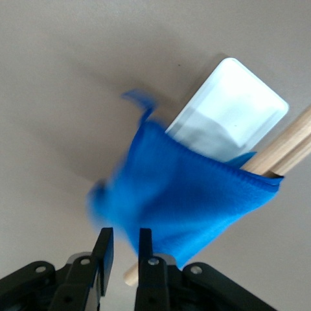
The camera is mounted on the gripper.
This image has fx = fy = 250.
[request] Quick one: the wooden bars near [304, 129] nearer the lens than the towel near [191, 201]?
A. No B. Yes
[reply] B. Yes
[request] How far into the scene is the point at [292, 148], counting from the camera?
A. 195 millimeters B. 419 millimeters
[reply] A. 195 millimeters
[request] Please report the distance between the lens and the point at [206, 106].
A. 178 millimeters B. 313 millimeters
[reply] B. 313 millimeters
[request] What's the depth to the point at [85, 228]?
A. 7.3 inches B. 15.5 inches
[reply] B. 15.5 inches
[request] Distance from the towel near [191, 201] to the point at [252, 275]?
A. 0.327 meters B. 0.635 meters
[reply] A. 0.327 meters
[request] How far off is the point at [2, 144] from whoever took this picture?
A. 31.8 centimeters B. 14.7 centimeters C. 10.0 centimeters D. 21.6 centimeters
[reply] A. 31.8 centimeters
